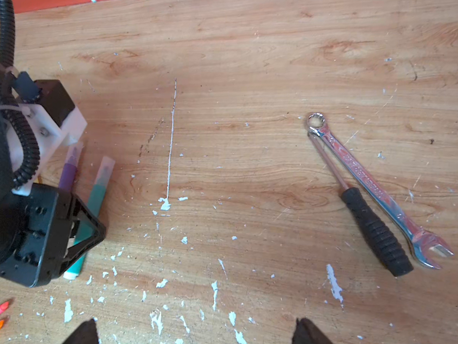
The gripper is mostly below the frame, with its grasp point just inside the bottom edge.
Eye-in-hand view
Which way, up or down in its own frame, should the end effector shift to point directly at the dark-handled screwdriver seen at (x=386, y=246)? down
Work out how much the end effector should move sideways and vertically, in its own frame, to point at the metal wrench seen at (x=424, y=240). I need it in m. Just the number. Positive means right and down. (+0.190, +0.045)
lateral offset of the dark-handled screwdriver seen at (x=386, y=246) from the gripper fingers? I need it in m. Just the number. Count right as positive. +0.153
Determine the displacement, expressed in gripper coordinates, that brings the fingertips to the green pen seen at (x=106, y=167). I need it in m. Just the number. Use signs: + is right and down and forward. (-0.107, +0.036, +0.233)
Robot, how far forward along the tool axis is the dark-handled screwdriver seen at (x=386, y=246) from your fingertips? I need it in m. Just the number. 0.098
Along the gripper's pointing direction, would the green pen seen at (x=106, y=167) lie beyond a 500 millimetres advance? no
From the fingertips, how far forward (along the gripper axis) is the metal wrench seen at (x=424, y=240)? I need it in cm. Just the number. 10.6
